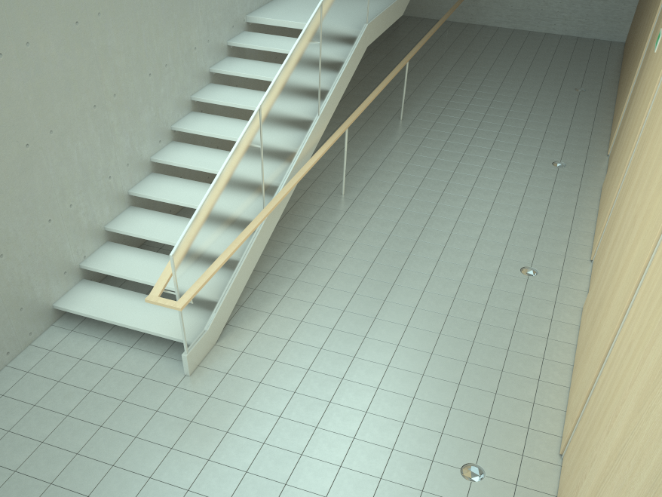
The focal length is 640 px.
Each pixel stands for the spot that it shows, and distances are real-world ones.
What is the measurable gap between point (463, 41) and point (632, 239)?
10420 millimetres

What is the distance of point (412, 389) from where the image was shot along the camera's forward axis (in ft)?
17.9

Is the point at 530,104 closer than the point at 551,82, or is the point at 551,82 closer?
the point at 530,104

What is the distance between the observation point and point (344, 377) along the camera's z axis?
5.57 m

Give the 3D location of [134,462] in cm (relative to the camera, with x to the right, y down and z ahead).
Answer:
(-150, 158, 461)

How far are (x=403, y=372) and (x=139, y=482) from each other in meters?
2.47

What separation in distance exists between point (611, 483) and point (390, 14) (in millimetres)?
7657

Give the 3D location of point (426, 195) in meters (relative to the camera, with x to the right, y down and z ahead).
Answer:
(1.20, -0.62, 8.65)

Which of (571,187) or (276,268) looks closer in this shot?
(276,268)

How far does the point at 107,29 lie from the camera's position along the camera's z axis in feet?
21.1

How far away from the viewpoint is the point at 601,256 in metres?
6.76

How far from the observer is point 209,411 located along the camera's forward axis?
16.8 ft

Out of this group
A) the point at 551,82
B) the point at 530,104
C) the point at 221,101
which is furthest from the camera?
the point at 551,82

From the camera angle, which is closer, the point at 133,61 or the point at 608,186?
the point at 133,61

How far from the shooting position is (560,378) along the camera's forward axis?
5655 millimetres

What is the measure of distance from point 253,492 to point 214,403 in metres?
1.03

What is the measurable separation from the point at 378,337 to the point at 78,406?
9.04 ft

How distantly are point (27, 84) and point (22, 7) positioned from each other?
509 millimetres

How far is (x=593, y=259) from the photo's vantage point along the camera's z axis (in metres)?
7.36

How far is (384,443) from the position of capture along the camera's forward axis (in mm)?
4885

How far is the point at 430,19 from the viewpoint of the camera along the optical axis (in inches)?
623

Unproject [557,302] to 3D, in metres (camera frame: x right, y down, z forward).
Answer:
(2.30, 0.54, 6.70)

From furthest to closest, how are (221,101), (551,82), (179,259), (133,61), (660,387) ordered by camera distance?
(551,82) > (221,101) > (133,61) > (179,259) > (660,387)
